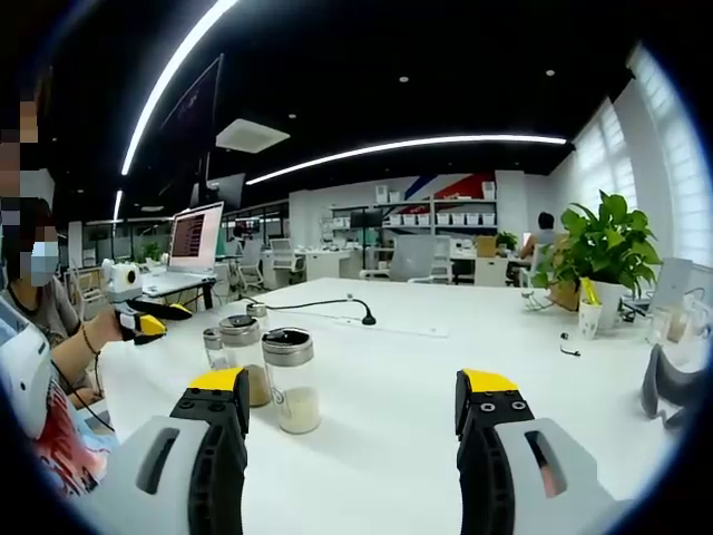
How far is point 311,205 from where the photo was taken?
581.7 centimetres

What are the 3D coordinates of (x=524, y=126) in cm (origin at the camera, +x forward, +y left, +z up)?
(242.6, -261.7, 217.2)

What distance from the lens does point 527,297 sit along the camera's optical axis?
0.643 metres

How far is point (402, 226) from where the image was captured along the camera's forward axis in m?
5.326

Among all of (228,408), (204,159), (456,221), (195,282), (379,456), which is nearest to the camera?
(228,408)

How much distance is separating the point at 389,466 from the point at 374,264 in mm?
5065

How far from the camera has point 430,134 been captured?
3.261 meters

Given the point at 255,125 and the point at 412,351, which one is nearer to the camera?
the point at 412,351

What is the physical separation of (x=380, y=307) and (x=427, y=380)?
0.437 m

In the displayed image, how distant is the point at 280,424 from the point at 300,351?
116 mm

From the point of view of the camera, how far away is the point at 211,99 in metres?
0.470

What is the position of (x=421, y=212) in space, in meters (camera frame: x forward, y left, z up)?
(5.100, -1.526, 1.248)

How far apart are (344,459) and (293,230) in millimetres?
5682

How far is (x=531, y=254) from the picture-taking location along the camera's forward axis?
7.026 ft

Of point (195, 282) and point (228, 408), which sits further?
point (195, 282)

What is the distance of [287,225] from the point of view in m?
5.592

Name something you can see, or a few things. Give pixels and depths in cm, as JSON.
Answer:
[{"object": "laptop", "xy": [196, 234], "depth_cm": 71.6}]

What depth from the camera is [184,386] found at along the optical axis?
275 mm
